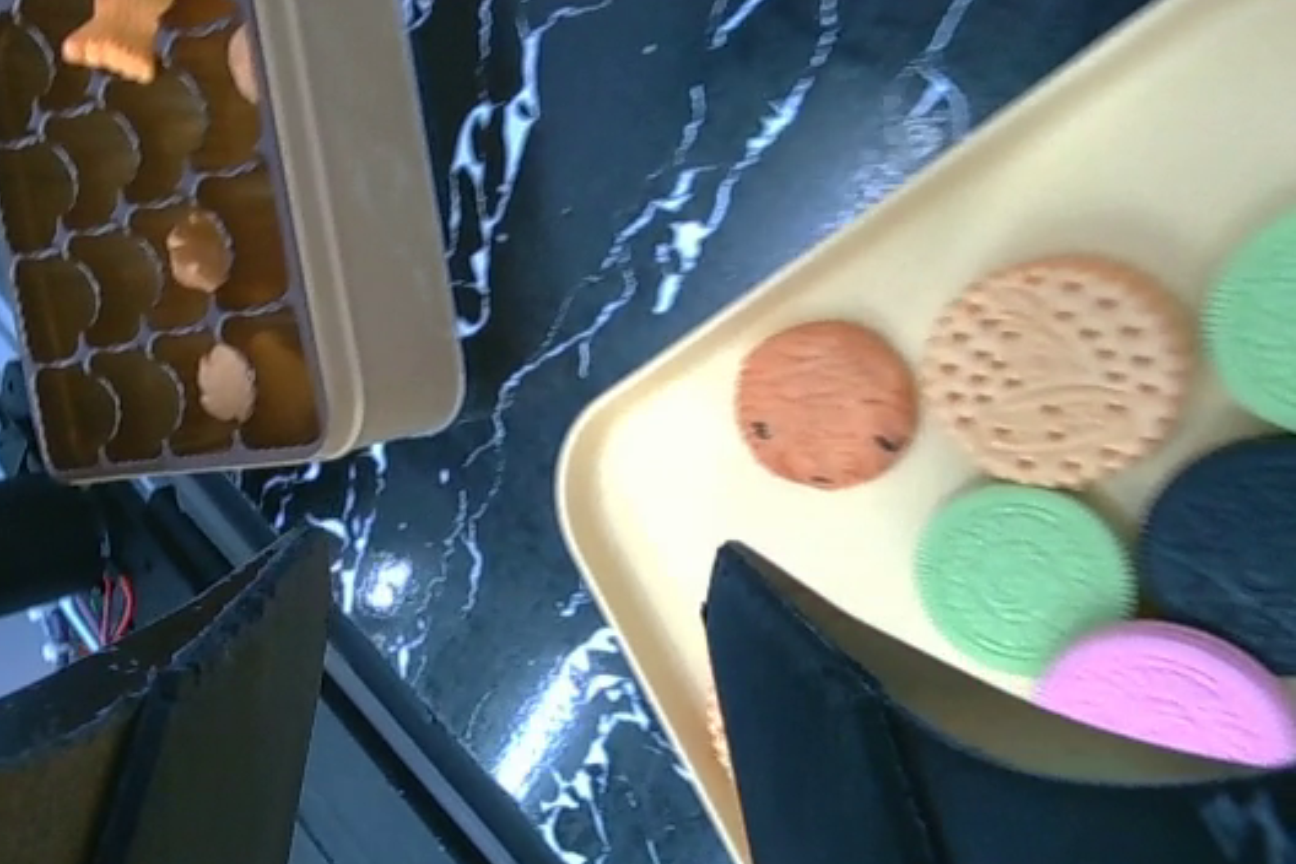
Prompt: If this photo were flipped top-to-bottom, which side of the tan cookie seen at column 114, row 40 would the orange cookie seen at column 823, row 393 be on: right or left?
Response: right

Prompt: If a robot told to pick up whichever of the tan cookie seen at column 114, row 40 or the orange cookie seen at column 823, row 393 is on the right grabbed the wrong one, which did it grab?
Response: the tan cookie

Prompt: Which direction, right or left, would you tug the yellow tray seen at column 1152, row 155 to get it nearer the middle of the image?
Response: left

